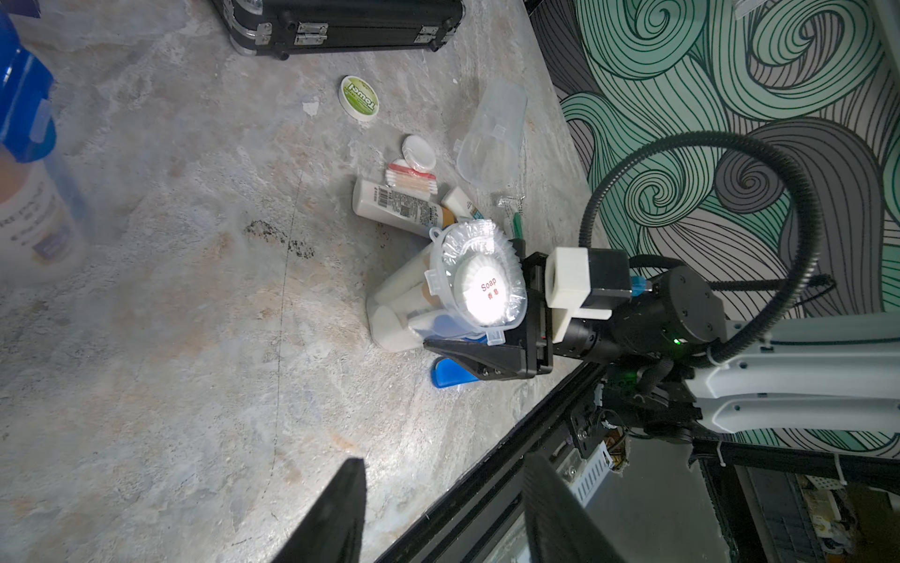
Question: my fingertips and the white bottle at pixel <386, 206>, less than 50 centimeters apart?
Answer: Yes.

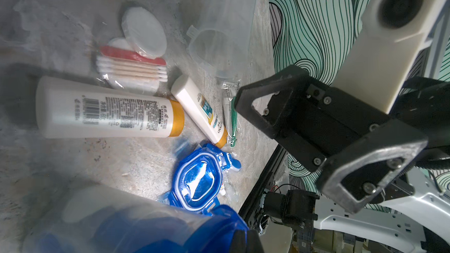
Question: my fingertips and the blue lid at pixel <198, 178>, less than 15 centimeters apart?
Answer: No.

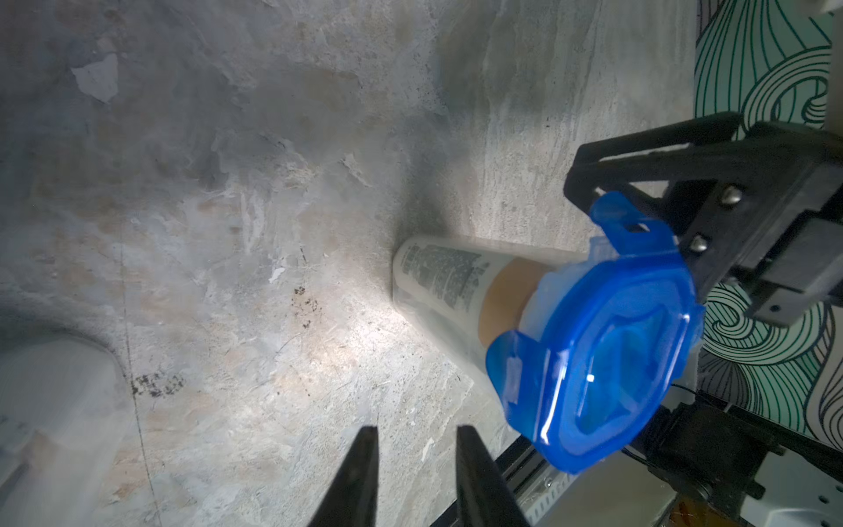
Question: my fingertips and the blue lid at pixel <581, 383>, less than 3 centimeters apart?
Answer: No.

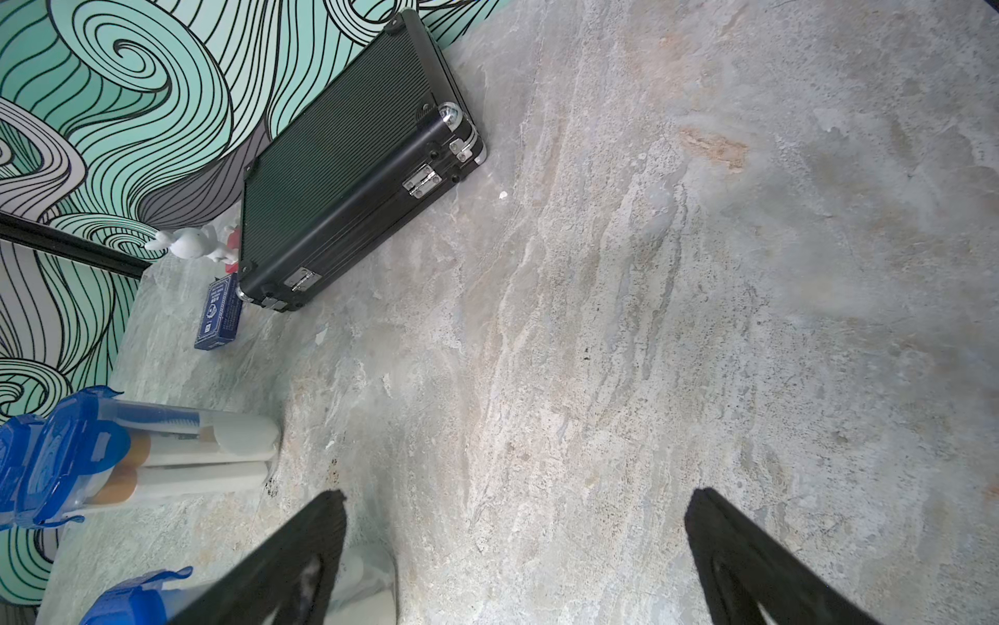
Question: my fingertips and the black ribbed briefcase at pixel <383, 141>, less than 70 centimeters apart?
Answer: Yes.

